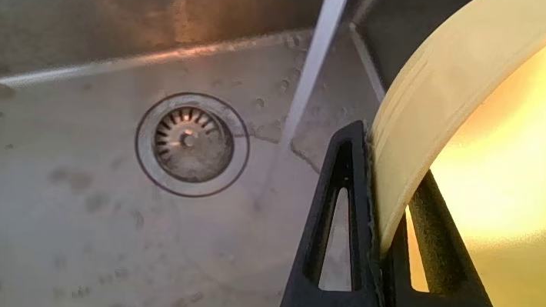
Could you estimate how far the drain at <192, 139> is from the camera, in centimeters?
I'd estimate 55.2 cm.
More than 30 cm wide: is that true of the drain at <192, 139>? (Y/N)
N
